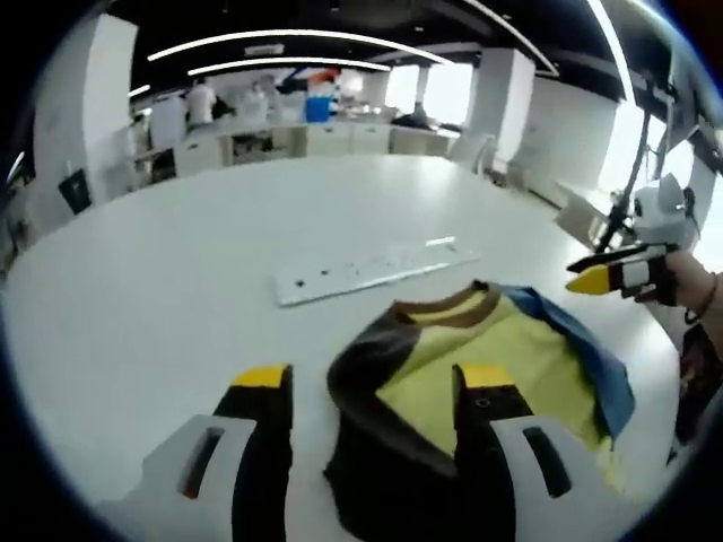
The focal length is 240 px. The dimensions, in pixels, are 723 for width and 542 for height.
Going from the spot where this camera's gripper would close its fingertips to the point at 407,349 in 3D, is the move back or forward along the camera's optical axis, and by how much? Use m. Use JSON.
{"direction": "forward", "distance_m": 0.059}

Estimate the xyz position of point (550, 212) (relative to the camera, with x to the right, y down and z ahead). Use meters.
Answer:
(2.921, -0.876, 3.013)

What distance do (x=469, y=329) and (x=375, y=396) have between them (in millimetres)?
118

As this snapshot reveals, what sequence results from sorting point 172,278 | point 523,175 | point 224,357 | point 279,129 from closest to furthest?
1. point 224,357
2. point 172,278
3. point 279,129
4. point 523,175

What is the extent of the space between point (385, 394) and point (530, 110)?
5.062 metres

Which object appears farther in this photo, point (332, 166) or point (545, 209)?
point (545, 209)

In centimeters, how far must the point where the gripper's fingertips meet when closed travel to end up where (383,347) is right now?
6.5

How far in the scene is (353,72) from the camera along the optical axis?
4.392 metres

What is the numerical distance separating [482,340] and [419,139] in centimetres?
275.2

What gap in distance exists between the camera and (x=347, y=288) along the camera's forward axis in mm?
269

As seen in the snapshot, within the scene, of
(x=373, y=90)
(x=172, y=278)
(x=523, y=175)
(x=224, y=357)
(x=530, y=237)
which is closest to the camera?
(x=224, y=357)

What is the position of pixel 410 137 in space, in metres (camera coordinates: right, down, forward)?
(0.457, -1.473, 2.420)

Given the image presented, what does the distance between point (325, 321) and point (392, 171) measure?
592mm

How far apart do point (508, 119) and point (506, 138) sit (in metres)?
0.351

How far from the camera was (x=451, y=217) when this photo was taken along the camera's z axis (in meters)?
0.471

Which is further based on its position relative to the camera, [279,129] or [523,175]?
[523,175]

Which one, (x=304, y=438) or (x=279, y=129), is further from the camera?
(x=279, y=129)

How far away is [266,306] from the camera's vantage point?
0.233 m

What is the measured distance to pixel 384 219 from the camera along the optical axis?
0.418m

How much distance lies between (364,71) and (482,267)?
20.689 ft

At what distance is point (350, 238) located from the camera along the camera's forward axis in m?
0.354

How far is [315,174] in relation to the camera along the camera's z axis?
596mm

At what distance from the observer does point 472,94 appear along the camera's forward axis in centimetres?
319.2

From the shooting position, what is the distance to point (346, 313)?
24.1 cm

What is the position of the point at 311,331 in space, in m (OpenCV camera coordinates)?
(-0.056, 0.061, 0.218)

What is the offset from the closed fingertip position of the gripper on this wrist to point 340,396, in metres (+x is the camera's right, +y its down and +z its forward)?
(-0.018, 0.039, 0.023)

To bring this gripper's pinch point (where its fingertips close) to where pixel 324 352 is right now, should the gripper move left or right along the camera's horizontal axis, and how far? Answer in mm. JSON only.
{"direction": "left", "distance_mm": 38}
